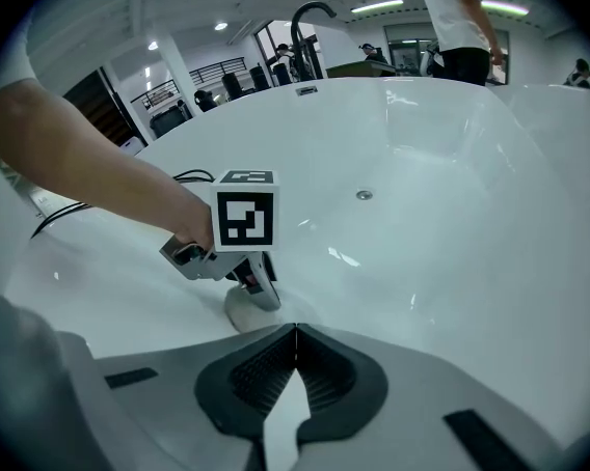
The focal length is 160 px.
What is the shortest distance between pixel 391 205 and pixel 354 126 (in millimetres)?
404

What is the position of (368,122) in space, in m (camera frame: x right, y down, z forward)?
(0.357, -0.566, 0.651)

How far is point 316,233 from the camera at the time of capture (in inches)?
20.29

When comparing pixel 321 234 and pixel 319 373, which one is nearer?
pixel 319 373

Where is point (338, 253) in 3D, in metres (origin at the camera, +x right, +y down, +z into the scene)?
(0.126, 0.053, 0.446)

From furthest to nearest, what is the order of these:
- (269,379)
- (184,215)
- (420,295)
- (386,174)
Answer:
1. (386,174)
2. (420,295)
3. (184,215)
4. (269,379)

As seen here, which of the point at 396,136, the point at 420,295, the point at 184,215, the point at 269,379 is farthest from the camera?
the point at 396,136

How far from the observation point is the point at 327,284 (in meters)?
0.391

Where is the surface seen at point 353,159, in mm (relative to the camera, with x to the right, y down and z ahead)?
(259, -344, 644)

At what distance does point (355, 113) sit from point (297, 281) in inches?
29.58

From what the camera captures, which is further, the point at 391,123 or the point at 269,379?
the point at 391,123

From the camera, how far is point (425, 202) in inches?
18.41

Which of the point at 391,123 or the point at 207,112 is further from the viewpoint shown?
the point at 391,123

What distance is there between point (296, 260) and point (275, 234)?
0.318 m

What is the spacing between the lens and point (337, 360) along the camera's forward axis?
6.3 centimetres

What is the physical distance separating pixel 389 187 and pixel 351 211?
0.706 feet

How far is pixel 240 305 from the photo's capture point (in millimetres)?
224

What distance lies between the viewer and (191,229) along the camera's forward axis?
0.166m

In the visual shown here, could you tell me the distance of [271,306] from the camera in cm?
22.5

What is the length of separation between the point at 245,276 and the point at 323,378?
0.504 feet

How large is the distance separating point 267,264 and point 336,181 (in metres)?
0.487

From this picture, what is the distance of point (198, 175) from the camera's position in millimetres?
339

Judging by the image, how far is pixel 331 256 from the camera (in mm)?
444
